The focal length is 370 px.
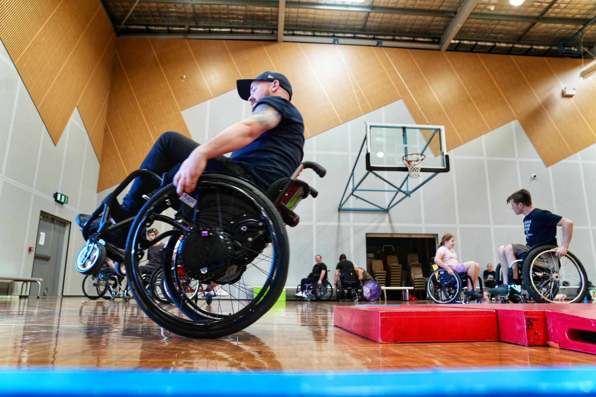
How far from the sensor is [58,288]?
854 cm

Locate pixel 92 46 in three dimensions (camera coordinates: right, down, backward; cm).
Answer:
(-544, -403, -976)

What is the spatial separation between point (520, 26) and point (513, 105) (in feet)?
8.40

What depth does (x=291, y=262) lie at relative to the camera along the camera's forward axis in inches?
403

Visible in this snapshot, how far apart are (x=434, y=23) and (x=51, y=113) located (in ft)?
36.3

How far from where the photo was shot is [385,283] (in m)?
11.4

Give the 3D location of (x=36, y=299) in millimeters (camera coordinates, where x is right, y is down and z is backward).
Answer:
(-4292, 1651, -6039)

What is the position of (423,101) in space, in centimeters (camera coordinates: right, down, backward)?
(396, -306, -1162)

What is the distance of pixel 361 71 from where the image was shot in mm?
11680

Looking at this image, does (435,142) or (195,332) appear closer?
(195,332)

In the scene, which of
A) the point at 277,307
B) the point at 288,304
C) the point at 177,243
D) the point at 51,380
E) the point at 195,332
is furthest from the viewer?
the point at 288,304

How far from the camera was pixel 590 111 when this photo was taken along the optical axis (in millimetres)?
11922

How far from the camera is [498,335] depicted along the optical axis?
3.72ft

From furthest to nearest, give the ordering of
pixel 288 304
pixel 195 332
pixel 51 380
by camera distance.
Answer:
pixel 288 304, pixel 195 332, pixel 51 380

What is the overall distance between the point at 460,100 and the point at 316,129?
4760 mm

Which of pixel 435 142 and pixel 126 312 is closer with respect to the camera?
pixel 126 312

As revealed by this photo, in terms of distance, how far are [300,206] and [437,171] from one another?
377 cm

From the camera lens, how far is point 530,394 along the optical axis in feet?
1.20

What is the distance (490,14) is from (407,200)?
20.6 ft

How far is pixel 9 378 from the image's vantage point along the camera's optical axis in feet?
1.27

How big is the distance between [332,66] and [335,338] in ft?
37.3

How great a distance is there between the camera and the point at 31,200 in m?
7.38

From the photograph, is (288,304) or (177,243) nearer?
(177,243)
